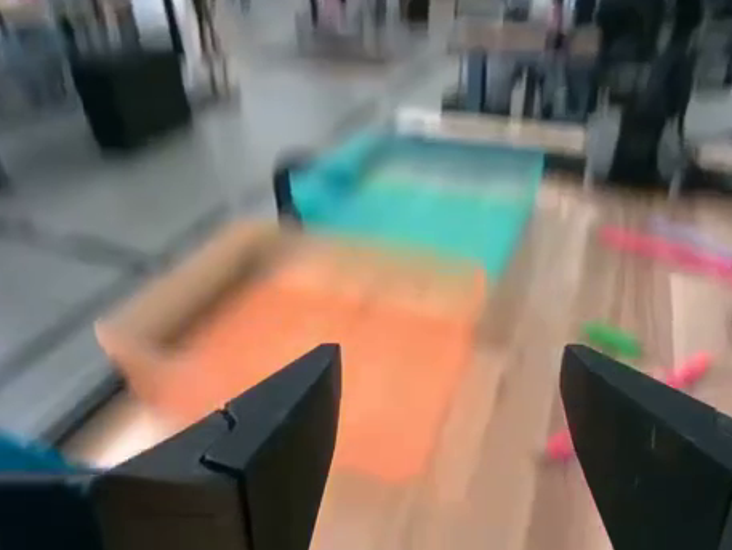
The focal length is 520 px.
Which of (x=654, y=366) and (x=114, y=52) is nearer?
(x=654, y=366)

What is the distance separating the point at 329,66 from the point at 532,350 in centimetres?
456.3

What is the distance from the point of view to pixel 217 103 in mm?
3950

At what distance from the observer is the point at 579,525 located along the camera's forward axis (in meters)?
0.304

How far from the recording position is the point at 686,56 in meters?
0.458

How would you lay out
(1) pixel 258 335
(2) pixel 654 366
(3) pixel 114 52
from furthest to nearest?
(3) pixel 114 52 > (1) pixel 258 335 > (2) pixel 654 366

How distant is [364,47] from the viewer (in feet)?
16.231

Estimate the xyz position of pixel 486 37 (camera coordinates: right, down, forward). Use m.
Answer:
(0.384, -0.756, 1.626)

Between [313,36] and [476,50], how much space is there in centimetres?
382.6

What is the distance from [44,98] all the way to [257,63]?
71.85 inches

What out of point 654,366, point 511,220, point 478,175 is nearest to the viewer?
point 654,366

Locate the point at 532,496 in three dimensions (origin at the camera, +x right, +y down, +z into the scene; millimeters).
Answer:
(107, 142, 322)

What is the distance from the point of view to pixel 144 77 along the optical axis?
305.1 centimetres

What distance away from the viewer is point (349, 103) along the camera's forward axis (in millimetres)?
3800

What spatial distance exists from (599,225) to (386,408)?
1.200ft

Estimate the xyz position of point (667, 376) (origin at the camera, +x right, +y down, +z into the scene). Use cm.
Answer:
(24.2, 8.1, 39.3)

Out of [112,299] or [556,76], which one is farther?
[112,299]

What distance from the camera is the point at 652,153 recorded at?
0.641m

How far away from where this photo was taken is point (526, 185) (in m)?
0.637

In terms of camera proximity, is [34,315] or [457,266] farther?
[34,315]

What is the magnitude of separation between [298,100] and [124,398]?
12.444 feet

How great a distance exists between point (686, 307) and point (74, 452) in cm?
52.2

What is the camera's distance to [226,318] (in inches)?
19.74
